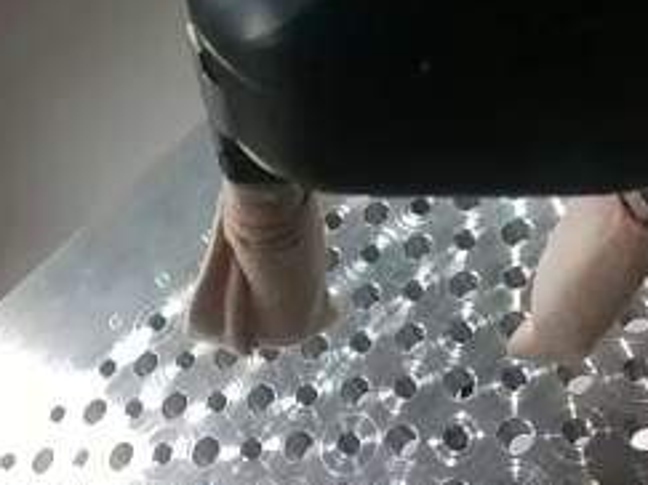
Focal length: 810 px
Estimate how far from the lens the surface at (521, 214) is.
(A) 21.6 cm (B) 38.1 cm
A
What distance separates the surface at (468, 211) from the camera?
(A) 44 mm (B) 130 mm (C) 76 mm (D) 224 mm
D
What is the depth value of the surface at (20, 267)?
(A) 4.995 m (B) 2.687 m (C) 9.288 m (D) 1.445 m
D
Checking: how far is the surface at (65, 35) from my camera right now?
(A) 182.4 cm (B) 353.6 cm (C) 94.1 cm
A
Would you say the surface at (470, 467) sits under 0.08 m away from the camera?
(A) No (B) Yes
A
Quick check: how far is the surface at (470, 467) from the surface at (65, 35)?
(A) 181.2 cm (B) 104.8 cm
A
